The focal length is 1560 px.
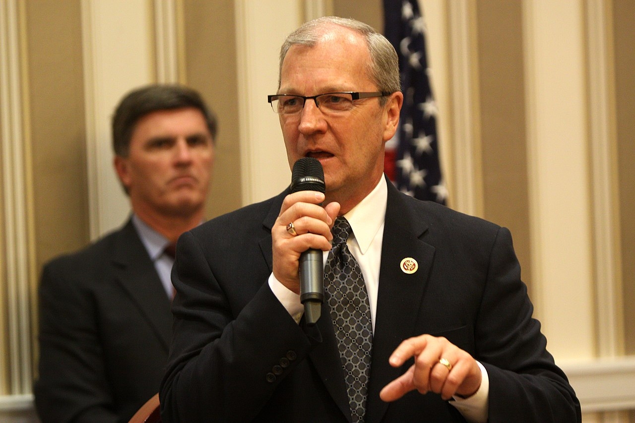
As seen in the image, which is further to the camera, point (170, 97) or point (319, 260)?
point (170, 97)

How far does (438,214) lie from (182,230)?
9.54ft

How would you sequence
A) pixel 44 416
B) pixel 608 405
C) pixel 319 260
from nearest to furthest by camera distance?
pixel 319 260
pixel 44 416
pixel 608 405

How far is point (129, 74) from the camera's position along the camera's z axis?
23.7ft

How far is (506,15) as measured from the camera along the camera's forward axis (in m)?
7.87

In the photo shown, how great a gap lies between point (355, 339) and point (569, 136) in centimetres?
453

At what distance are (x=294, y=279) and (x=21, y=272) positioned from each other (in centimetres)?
391

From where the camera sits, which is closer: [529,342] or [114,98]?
[529,342]

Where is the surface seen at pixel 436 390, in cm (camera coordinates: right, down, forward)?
(23, 35, 302)

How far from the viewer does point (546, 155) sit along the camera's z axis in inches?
311

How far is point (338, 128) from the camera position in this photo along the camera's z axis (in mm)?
3721

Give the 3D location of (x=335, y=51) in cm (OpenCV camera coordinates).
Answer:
(4, -39, 376)

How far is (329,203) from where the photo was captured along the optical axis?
3.45m

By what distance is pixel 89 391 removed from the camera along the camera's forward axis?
6.23m

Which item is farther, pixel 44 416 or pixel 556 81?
pixel 556 81

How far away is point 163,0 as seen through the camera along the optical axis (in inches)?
283

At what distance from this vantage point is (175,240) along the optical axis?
278 inches

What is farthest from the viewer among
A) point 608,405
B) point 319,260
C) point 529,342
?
point 608,405

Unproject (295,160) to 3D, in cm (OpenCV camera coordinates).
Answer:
(-5, -12, 373)

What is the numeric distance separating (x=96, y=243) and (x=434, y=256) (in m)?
3.18

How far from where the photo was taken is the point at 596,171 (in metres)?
7.99

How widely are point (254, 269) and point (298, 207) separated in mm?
701

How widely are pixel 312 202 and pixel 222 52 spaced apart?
14.0 ft
